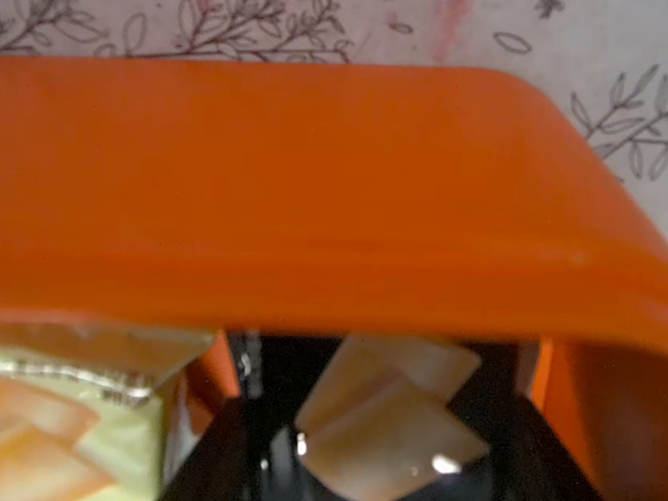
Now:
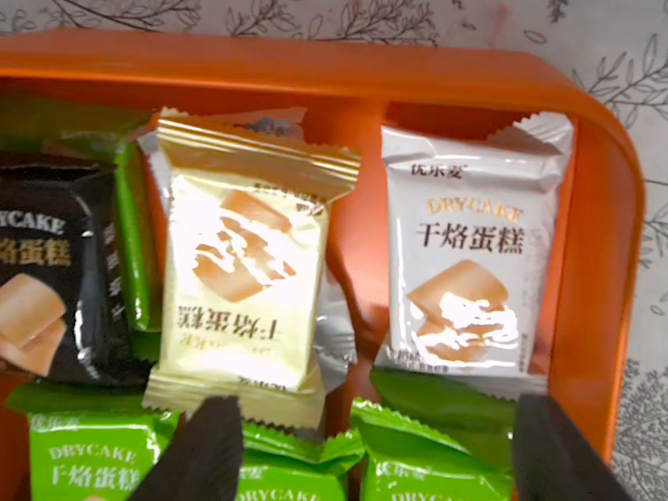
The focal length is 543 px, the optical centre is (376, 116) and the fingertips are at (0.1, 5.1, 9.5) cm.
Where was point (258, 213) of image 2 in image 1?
[32, 404]
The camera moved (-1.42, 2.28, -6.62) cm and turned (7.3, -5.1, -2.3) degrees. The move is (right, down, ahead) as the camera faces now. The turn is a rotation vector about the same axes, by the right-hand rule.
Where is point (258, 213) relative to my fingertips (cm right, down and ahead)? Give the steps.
Match in image 1: (32, 404)
Lens distortion: small
Corrected for the turn = (32, 404) rotated by (-7.3, 5.1, 2.3) degrees = (61, 467)
Disparity in y = 467 - 213 = 254 px
Pixels from centre = 467 - 116 = 351 px
Depth = (focal length * move down - pixels from centre * move ahead) / disparity = (543 * 2.28 - 351 * (-6.62)) / 254 = (1238.04 - (-2323.62)) / 254 = 3561.66 / 254 = 14.0 cm
Right of the camera: about -3.1 cm
Down from the camera: about 2.3 cm
Offset = (right, down, depth) - fingertips = (-3.1, 2.3, 14.0) - (0.1, 5.1, 9.5) = (-3.2, -2.8, 4.5) cm
If I closed now, would that point be between the fingertips? no
